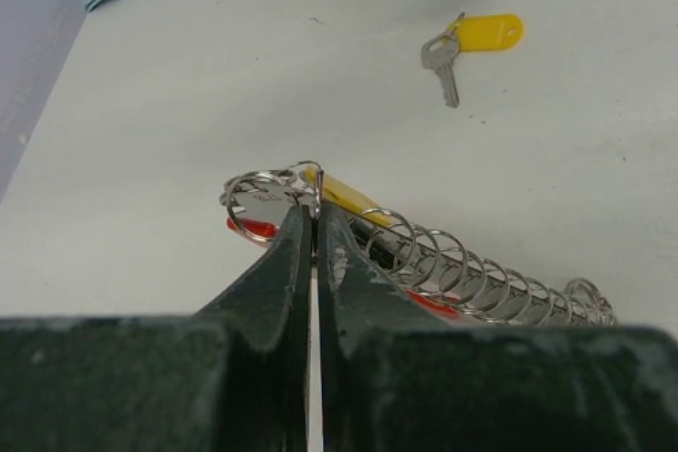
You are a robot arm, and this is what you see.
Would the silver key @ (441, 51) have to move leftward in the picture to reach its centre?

yes

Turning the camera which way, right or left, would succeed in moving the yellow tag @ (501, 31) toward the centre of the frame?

right

